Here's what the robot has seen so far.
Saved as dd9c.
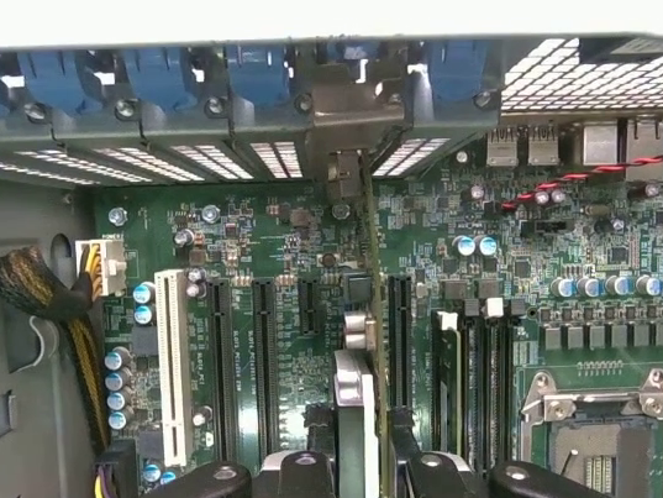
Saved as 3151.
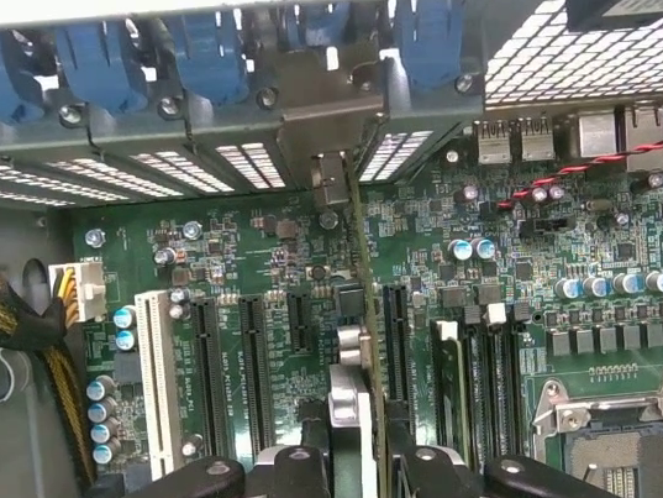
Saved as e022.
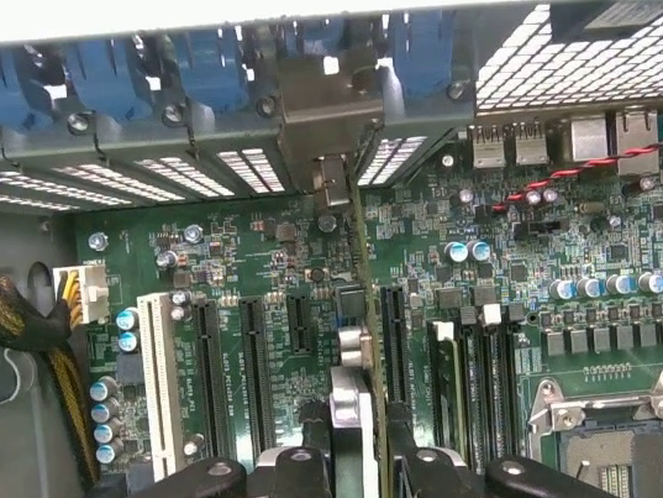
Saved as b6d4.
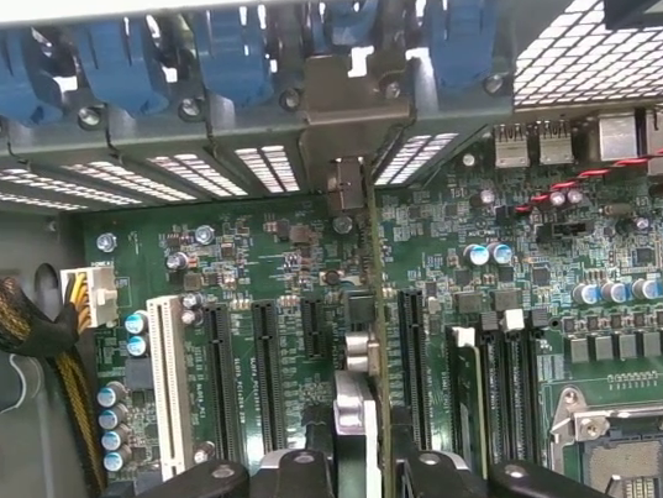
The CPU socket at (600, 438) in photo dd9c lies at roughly 23 cm from the camera.
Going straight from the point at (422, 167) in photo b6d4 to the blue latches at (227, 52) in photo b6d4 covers 9 cm.
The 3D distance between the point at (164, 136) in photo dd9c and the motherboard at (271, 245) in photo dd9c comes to 11 cm.
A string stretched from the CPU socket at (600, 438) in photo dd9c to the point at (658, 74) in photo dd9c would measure 17 cm.
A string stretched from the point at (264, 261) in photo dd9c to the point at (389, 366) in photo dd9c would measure 7 cm.
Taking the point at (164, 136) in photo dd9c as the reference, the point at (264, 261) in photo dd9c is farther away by 11 cm.
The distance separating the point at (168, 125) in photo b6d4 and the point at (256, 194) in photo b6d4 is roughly 10 cm.
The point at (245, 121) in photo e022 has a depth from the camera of 11 cm.
